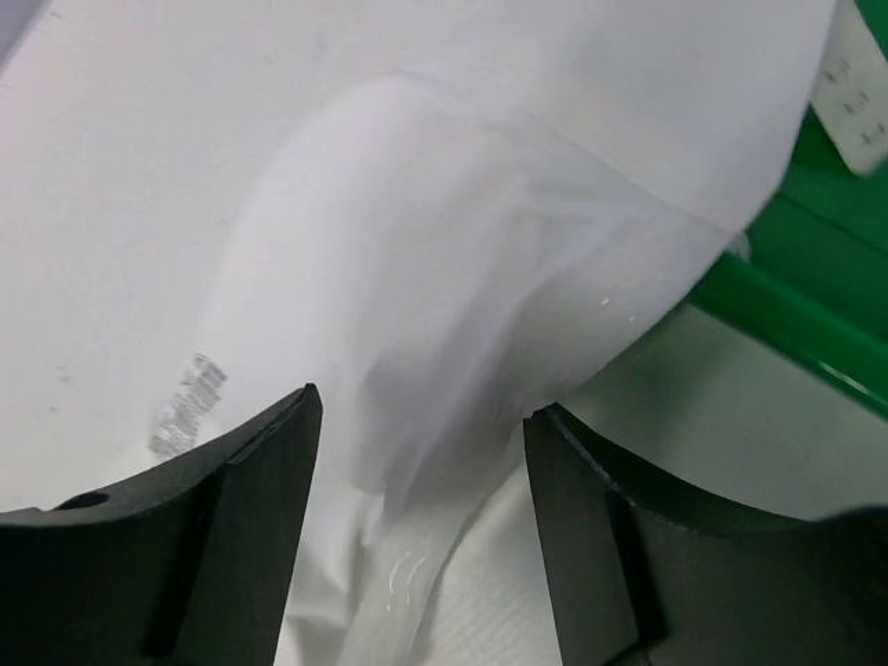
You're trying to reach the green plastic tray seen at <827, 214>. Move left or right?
I'd say right.
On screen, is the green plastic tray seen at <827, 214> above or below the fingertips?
The green plastic tray seen at <827, 214> appears above the fingertips in the photo.
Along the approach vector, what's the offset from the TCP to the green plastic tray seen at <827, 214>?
4.8 centimeters or so.
